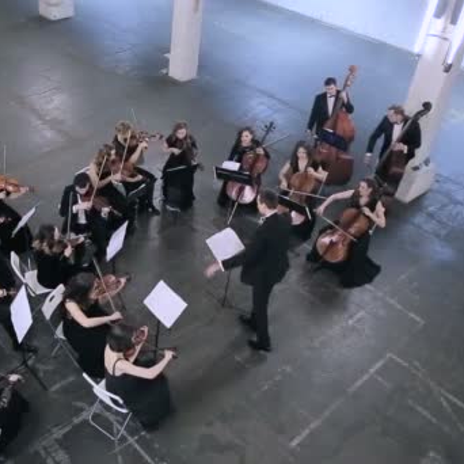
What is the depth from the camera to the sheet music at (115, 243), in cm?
529.3
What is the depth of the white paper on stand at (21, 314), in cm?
437.1
